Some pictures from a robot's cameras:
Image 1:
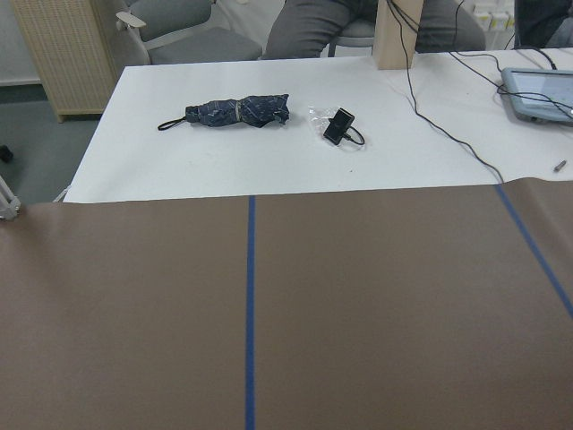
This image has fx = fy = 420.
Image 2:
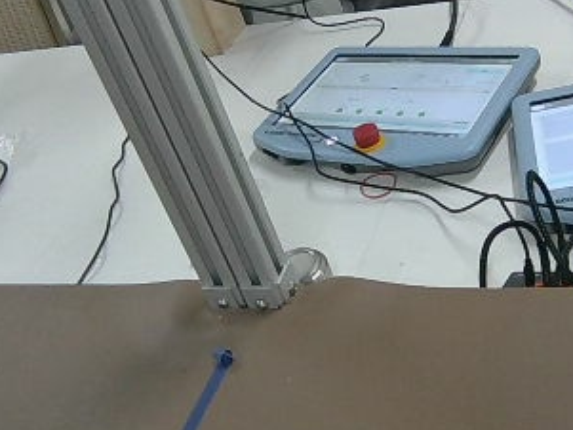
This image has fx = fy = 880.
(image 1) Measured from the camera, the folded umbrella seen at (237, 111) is 97 centimeters away.
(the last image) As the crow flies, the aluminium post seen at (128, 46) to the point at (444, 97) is 51 centimeters.
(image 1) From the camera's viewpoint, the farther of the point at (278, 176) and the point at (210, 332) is the point at (278, 176).
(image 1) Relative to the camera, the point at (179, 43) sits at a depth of 206 centimeters.
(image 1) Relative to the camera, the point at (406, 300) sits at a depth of 54 centimeters.
